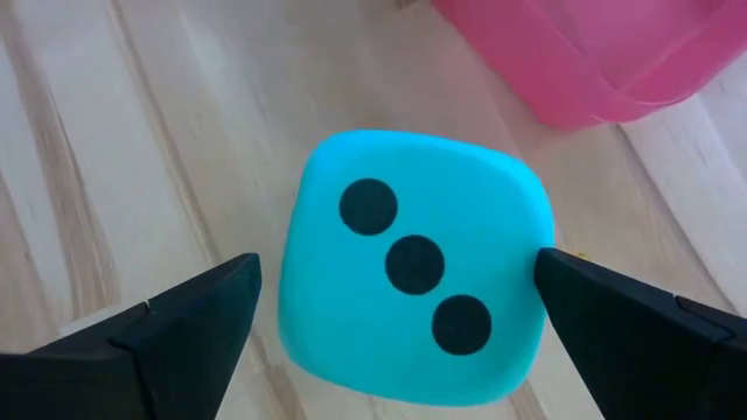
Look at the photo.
In camera coordinates, the teal die has a depth of 109 mm.
The real-world width of the teal die is close to 74 mm.
The Euclidean distance from the teal die near 411,309 to the pink tray near 647,44 measures 181 mm.
